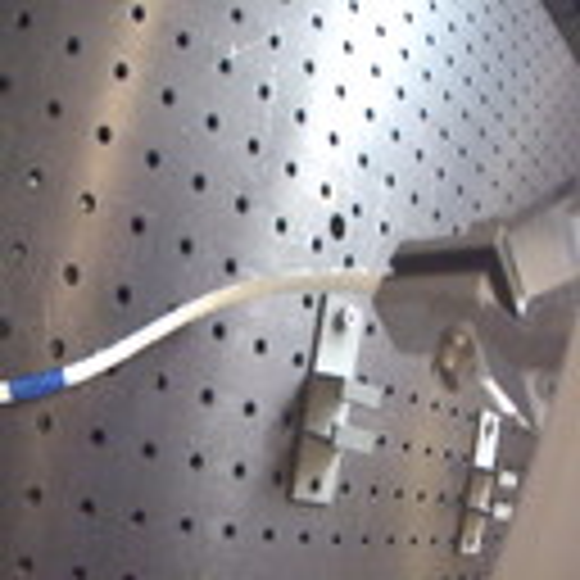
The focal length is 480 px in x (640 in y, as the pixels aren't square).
Prompt: What is the depth value of the spot at pixel 124,233? (Unit: meters)
Response: It's about 0.207 m away.

Prompt: From this vantage point, how far off is the spot at pixel 292,464? (Unit: meters)
Response: Roughly 0.259 m.

Prompt: What depth does the camera see the spot at pixel 120,265 at? (Unit: meters)
Response: Roughly 0.205 m from the viewpoint.

Prompt: The spot at pixel 283,500 is how far from the camera? (Unit: meters)
Response: Around 0.254 m.

Prompt: What's the range from the camera to the spot at pixel 369,83? (Unit: meters)
Response: Somewhere near 0.295 m.

Prompt: The spot at pixel 468,183 vs the spot at pixel 292,160, which is nearer the lens?
Response: The spot at pixel 292,160 is in front.

Prompt: Please compute the straight-line distance between the spot at pixel 468,183 and the spot at pixel 120,265. (Unit: meters)
Response: The distance is about 0.270 m.

